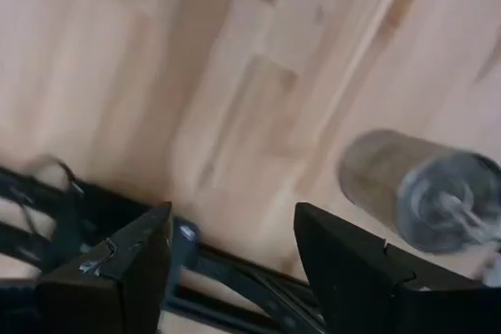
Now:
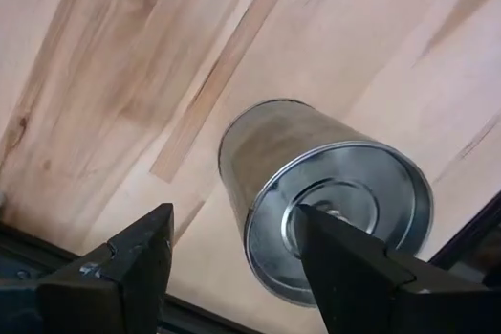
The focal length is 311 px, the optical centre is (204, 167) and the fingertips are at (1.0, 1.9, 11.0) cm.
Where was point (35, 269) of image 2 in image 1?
[226, 269]
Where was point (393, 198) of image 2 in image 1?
[479, 181]
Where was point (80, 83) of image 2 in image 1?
[248, 138]
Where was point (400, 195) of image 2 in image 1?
[483, 178]
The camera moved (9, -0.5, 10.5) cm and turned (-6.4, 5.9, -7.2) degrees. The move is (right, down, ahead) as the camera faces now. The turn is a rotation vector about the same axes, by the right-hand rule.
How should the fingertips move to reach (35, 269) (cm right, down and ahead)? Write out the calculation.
Same point in image 1: (226, 269)
Lens distortion: small
Corrected for the turn = (226, 269) rotated by (6.4, -5.9, 7.2) degrees = (183, 232)
Shift in x = 183 - 35 = 148 px
Pixels from centre = 183 - 204 = -21 px
Depth = (focal length × move right - pixels from centre × move ahead) / shift = (311 × 9 - (-21) × 10.5) / 148 = (2799 - (-220.5)) / 148 = 3019.5 / 148 = 20.4 cm
Right of the camera = (x - centre x) × depth / focal length = (35 - 204) × 20.4 / 311 = -11.1 cm
Down from the camera = (y - centre y) × depth / focal length = (269 - 167) × 20.4 / 311 = 6.7 cm
Offset = (right, down, depth) - fingertips = (-11.1, 6.7, 20.4) - (1.0, 1.9, 11.0) = (-12.1, 4.8, 9.4) cm
Between the fingers? no
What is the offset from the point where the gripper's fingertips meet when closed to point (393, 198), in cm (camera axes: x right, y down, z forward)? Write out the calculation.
Same point in image 1: (479, 181)
Lens distortion: small, but the shift is too small to rely on once the turn is undone
Depth ≈ 12.9 cm
Right of the camera = (x - centre x) × depth / focal length = (393 - 204) × 12.9 / 311 = 7.8 cm
Down from the camera = (y - centre y) × depth / focal length = (198 - 167) × 12.9 / 311 = 1.3 cm
Offset = (right, down, depth) - fingertips = (7.8, 1.3, 12.9) - (1.0, 1.9, 11.0) = (6.8, -0.6, 1.9) cm
Between the fingers? no
